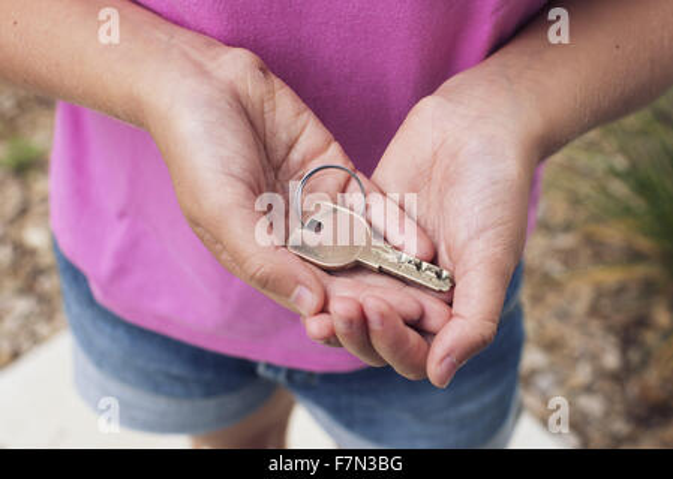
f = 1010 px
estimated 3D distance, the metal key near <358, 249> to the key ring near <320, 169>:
3cm
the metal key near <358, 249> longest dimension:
6cm
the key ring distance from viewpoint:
36cm
